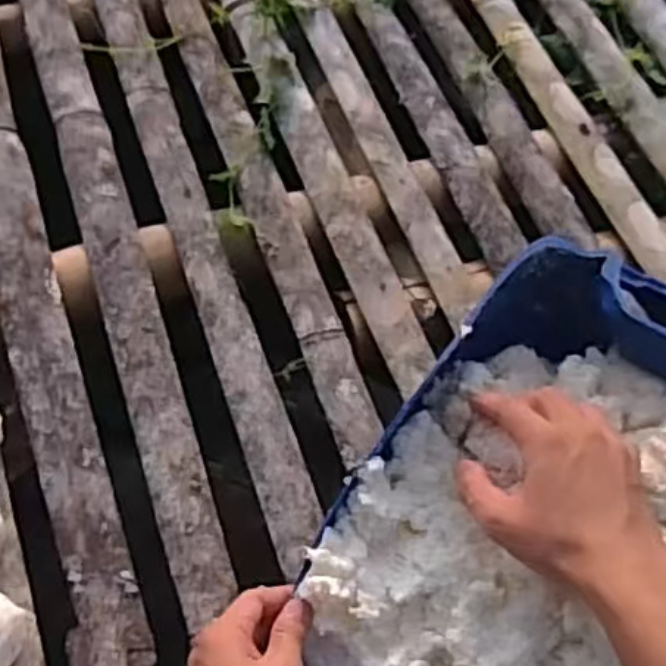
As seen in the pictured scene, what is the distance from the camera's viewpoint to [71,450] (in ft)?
2.260

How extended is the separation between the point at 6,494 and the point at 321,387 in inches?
10.16

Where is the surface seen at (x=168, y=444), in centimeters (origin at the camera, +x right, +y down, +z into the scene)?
(-12.9, 9.0, 69.6)

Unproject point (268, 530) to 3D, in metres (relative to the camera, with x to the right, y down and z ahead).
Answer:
(-0.049, 0.150, 0.664)

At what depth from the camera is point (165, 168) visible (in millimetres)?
848

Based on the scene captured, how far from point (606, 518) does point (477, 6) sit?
2.161ft

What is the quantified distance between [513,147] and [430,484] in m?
0.404

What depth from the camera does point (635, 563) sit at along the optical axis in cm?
46.8

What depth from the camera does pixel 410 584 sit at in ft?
1.847

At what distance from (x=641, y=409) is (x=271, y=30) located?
545mm

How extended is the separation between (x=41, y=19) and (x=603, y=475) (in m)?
0.732

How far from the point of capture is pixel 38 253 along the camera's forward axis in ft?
2.570

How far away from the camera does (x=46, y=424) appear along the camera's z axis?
698 mm

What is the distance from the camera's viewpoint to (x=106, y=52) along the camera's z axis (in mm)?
927

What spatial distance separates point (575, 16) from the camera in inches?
38.28

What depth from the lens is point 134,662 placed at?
60.9 cm

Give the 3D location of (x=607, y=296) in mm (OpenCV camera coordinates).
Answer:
(186, -22, 629)
